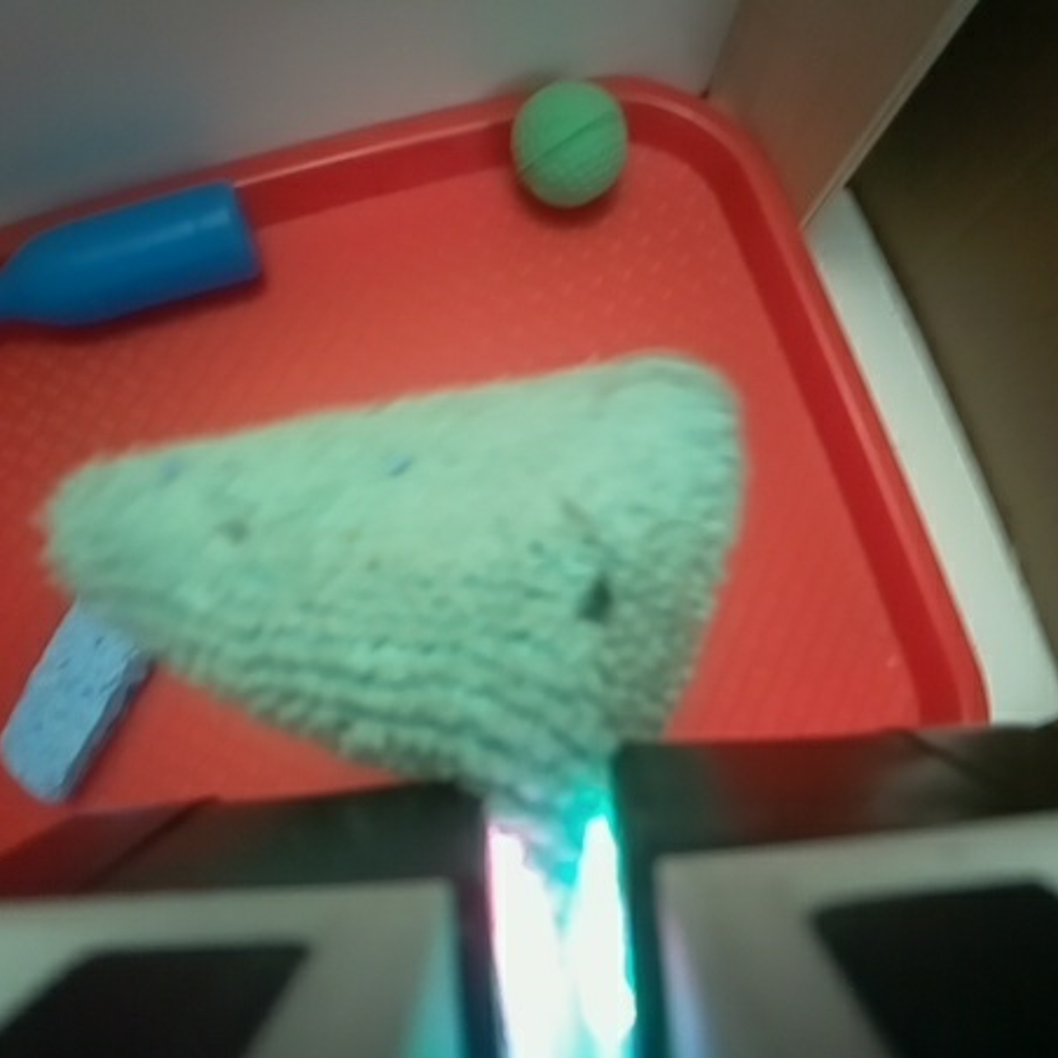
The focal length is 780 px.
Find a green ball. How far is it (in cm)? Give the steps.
Location: (567, 141)
Edges: (569, 80), (569, 209)
Span in the image = 209 - 80 = 129 px
Actual span ≈ 4.6 cm
Distance = focal length · actual span / span in the image = 780 · 4.6 / 129 = 27.8 cm
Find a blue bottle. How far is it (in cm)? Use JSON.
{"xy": [94, 260], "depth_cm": 25.3}
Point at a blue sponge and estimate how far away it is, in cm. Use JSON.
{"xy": [71, 705], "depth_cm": 23.7}
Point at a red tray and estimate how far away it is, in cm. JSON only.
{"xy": [883, 539], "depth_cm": 29.3}
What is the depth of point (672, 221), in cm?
31.1
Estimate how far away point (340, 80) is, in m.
0.266
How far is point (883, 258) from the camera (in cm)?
33.3
